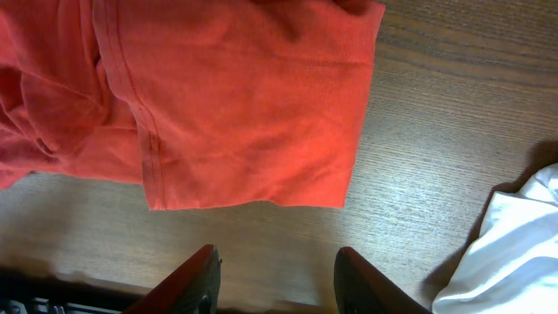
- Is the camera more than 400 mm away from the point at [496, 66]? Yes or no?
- no
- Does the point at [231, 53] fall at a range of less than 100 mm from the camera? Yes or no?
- no
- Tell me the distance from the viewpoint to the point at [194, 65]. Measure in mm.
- Its depth is about 193 mm.
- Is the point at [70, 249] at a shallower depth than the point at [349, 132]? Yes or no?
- no
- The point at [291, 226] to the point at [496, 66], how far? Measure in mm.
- Close to 216 mm.
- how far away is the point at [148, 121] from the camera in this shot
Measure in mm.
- The depth is 220 mm.
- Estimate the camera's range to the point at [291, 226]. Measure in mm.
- 287 mm, roughly.
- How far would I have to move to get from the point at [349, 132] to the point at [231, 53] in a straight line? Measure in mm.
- Somewhere around 103 mm.
